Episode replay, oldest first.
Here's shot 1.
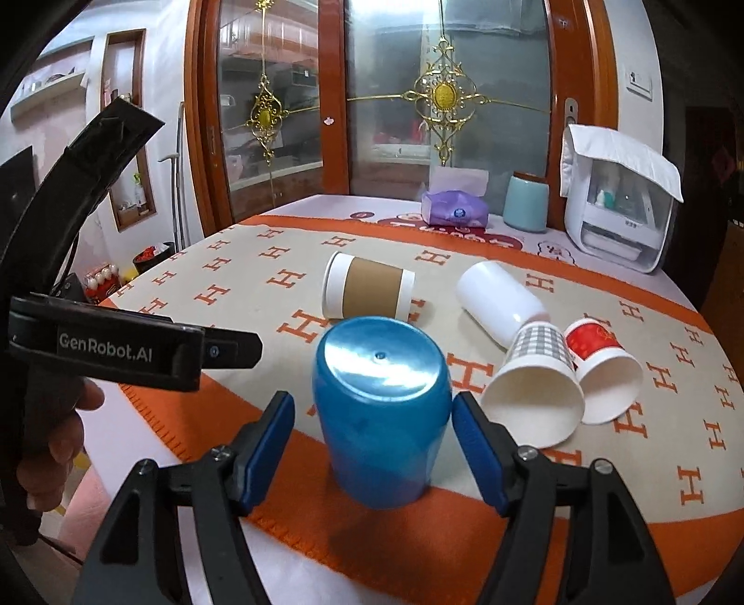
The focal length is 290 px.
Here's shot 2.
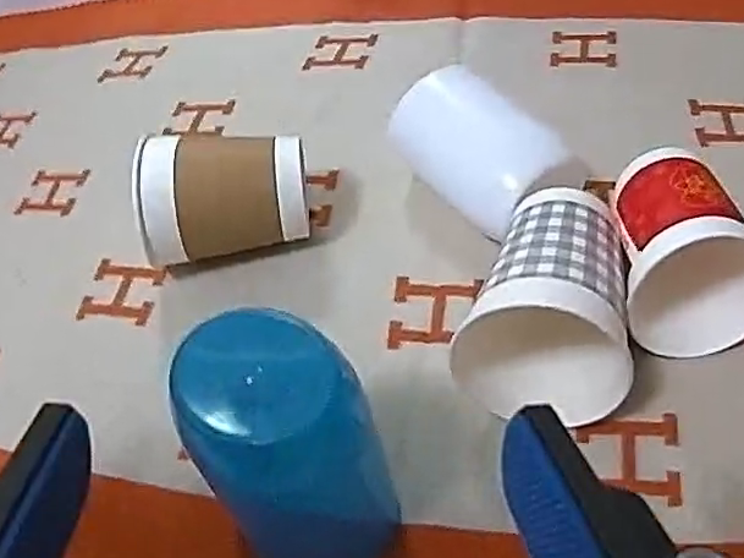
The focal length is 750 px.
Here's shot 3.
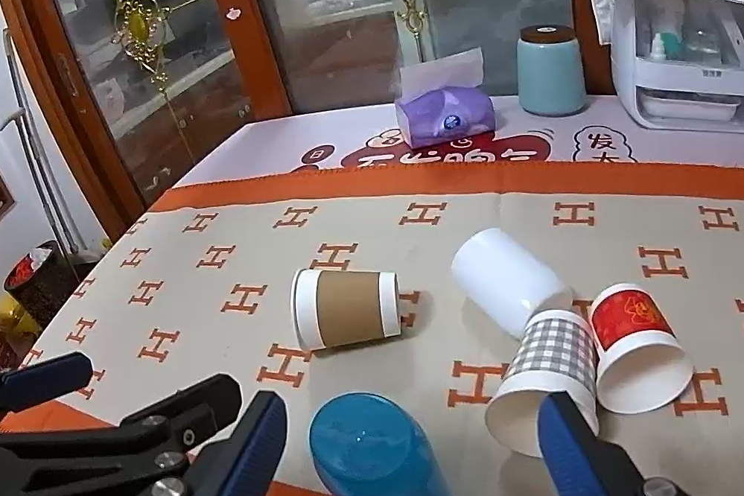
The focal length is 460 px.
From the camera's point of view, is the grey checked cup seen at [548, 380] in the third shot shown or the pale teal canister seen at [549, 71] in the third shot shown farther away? The pale teal canister, I'd say.
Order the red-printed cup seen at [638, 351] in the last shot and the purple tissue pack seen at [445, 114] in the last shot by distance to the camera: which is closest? The red-printed cup.
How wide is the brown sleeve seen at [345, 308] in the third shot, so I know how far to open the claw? About 51 mm across.
